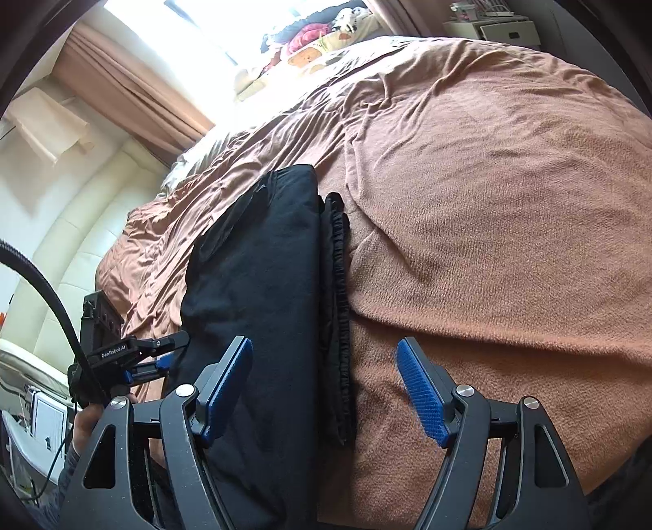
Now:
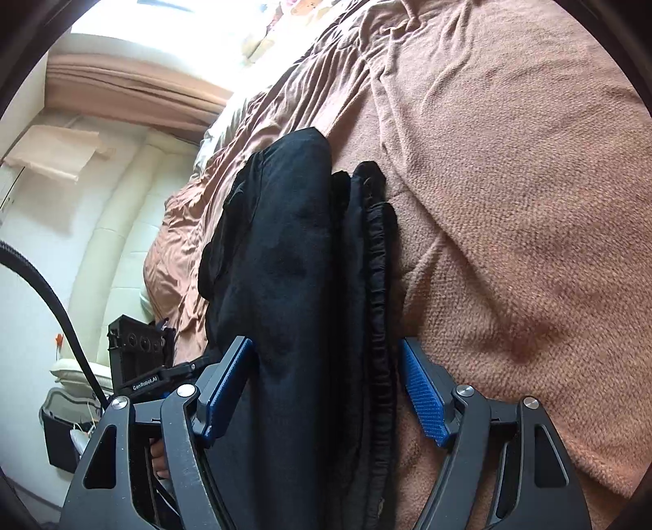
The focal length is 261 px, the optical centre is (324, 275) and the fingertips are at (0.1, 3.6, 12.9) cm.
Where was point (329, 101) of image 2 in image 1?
[308, 152]
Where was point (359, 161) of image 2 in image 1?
[329, 192]
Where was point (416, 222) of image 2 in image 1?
[361, 225]
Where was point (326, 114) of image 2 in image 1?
[307, 159]
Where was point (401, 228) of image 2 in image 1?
[352, 229]
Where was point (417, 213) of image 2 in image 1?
[363, 220]
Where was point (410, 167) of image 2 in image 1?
[362, 196]
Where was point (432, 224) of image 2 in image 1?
[370, 225]
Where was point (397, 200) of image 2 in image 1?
[351, 215]
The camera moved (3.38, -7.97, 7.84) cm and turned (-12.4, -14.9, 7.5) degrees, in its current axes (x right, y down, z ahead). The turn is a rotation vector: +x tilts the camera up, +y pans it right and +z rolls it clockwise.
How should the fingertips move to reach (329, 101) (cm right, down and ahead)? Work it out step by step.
Match in image 1: (308, 152)
Lens distortion: too large to triangulate
Depth by eye ≈ 25.1 cm
Right of the camera ≈ 0.5 cm
Down from the camera ≈ -20.1 cm
From the fingertips = (right, down, depth) − fingertips = (0.5, -20.1, 25.1) − (0.1, 3.6, 12.9) = (0.4, -23.7, 12.2) cm
Is that point where the fingertips would close? no
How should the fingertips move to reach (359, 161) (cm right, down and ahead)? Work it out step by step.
Match in image 1: (329, 192)
Lens distortion: small
Corrected for the turn = (329, 192) rotated by (12.4, 14.9, -7.5) degrees = (386, 115)
Shift in y = 115 − 161 = -46 px
Pixels from centre = 115 − 275 = -160 px
Depth = (focal length × move down − pixels from centre × move ahead) / shift = (261 × (-7.97) − (-160) × 7.84) / (-46) = (-2080.17 − (-1254.4)) / (-46) = -825.77 / (-46) = 18.0 cm
Right of the camera ≈ 2.6 cm
Down from the camera ≈ -8.5 cm
From the fingertips = (right, down, depth) − fingertips = (2.6, -8.5, 18.0) − (0.1, 3.6, 12.9) = (2.5, -12.1, 5.1) cm
Is that point where the fingertips would close? no
